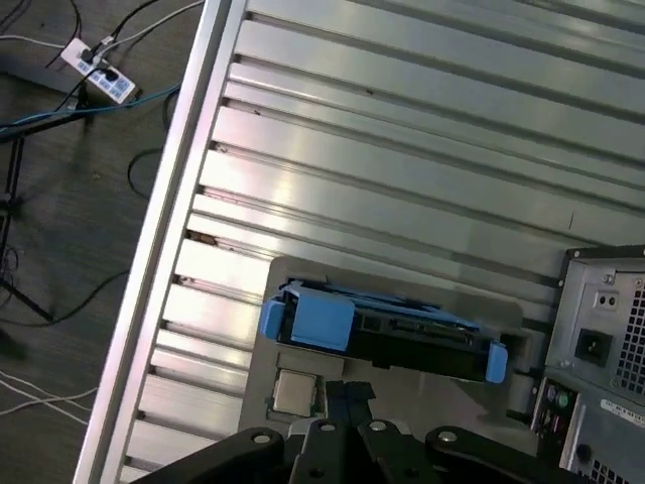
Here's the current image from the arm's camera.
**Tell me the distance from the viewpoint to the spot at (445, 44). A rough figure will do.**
35 centimetres.

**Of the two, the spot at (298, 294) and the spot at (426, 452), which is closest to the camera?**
The spot at (426, 452).

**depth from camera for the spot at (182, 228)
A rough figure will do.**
34 centimetres.

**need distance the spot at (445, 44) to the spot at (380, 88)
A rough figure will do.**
7 centimetres.

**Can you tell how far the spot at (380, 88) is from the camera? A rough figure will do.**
35 centimetres.

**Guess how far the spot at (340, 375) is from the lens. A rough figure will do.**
32 centimetres.

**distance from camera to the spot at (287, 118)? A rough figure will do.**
35 centimetres.

